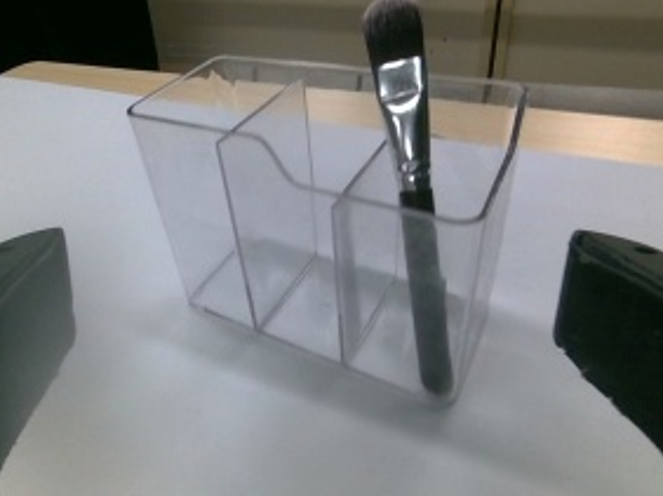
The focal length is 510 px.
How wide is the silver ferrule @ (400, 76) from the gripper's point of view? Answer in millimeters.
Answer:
Roughly 13mm.
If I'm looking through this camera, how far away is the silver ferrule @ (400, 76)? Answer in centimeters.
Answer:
I'd estimate 17.7cm.
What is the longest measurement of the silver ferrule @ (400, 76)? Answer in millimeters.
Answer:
I'd say 45mm.
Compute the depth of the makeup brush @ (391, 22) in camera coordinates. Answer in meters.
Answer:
I'd say 0.174m.
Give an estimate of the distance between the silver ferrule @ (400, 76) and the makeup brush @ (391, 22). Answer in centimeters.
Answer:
It comes to 1.8cm.
